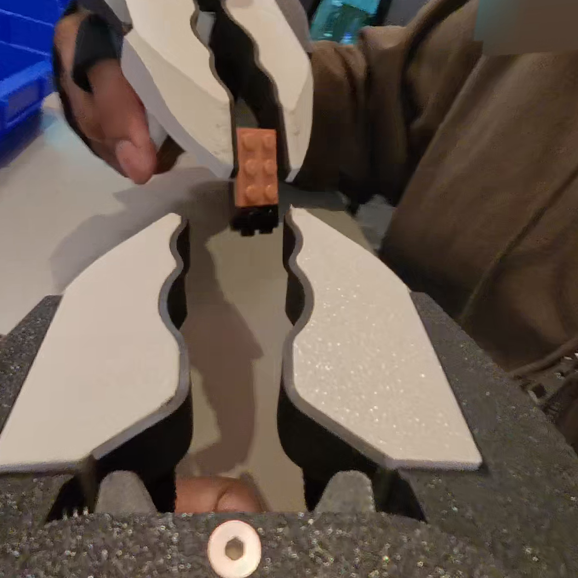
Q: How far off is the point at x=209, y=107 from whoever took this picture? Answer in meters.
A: About 0.128 m.
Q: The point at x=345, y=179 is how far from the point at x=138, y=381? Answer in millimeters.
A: About 380 mm.
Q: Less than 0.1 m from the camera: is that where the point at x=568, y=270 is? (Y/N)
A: N.
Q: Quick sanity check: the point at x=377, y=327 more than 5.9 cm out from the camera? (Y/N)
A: Y.
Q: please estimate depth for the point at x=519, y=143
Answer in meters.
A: About 0.267 m.
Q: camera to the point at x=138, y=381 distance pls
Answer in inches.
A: About 2.9 in.
